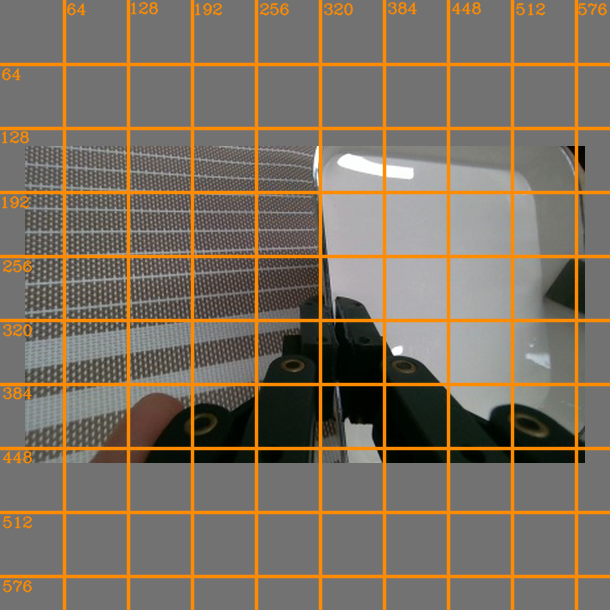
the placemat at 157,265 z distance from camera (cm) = 14.2
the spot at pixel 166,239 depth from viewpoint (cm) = 14.9
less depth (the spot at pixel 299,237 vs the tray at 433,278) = tray at 433,278
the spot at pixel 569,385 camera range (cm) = 14.4
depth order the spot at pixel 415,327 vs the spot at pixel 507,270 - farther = spot at pixel 507,270
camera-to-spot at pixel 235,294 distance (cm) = 15.2
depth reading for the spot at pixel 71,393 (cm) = 11.3
